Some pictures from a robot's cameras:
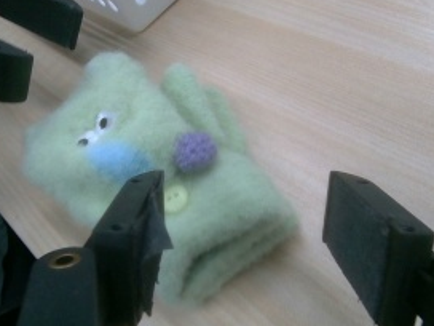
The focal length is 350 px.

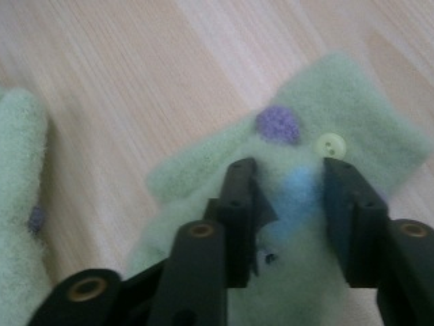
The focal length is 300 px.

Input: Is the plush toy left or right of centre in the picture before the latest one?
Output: left
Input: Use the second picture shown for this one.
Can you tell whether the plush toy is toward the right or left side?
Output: right
